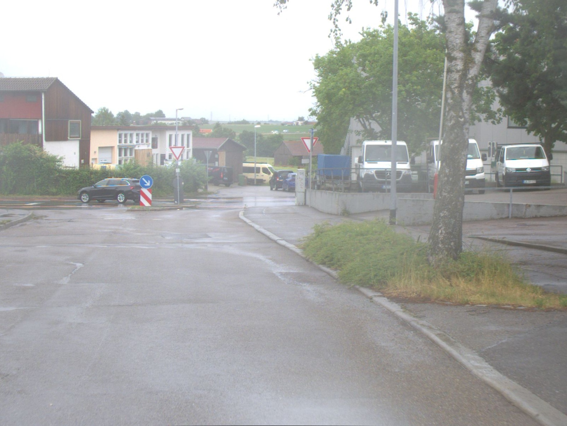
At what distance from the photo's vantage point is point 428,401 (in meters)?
8.40

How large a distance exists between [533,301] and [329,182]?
35462 mm

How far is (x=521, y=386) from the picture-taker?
8.98 meters

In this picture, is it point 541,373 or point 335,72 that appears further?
point 335,72

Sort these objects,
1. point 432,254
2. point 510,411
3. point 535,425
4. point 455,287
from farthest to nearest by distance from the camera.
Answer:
point 432,254 > point 455,287 > point 510,411 > point 535,425

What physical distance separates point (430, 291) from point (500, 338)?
12.1 ft

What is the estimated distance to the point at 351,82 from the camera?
178 feet

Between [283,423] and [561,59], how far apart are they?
32.5 ft

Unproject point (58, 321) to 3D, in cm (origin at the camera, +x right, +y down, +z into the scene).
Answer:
(-235, 113, 1267)

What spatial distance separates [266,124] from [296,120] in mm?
1407

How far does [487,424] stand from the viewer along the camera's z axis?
303 inches

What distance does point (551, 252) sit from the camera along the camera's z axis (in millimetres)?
20620

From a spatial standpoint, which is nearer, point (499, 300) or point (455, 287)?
point (499, 300)

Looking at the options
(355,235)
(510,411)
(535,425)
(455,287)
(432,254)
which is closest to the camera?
(535,425)

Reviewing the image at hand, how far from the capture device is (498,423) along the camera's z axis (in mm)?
7755

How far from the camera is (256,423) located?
7.67 metres

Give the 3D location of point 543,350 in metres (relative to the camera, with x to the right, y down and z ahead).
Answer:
(2.22, 1.16, 10.39)

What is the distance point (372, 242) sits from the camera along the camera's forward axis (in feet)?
66.4

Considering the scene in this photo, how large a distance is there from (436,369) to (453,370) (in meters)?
0.24

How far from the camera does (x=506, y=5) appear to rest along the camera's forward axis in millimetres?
17881

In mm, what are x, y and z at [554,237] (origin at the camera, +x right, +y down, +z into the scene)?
(5356, 475, 24093)

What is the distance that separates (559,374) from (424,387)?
1.08m
